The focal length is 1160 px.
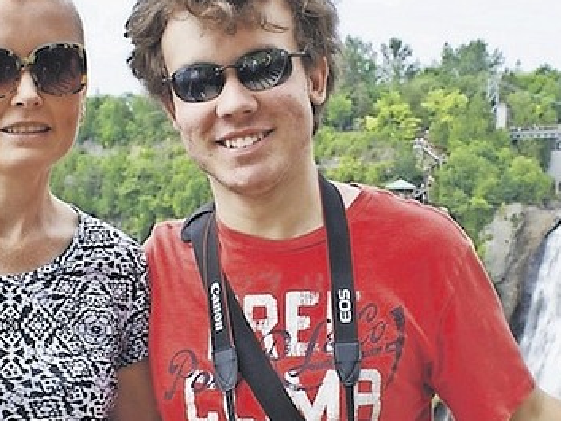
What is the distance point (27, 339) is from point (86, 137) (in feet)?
7.62

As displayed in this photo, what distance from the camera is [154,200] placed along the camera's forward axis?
349 cm

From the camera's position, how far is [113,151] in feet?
11.8

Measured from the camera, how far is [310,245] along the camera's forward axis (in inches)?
56.2

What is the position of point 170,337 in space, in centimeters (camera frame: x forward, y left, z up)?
(146, 14, -16)

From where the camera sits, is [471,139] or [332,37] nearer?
[332,37]

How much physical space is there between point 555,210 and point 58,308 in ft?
6.48

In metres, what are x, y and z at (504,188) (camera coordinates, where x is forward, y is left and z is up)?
(3.15, -0.61, 0.06)

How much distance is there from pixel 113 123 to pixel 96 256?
2103 millimetres

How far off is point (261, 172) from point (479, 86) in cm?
184

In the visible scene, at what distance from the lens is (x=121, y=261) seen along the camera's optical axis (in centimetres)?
147

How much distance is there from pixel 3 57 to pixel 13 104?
56 mm

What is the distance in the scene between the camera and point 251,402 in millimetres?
1405

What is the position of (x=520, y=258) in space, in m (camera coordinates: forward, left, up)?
(3.18, -0.66, -0.13)

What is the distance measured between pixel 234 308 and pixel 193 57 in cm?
31

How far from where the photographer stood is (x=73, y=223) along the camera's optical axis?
1.50 m

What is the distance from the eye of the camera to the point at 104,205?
11.7 ft

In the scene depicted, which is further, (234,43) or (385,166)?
(385,166)

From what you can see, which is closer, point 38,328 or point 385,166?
point 38,328

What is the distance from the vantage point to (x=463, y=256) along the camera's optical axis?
1.44m

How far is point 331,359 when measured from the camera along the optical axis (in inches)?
55.0
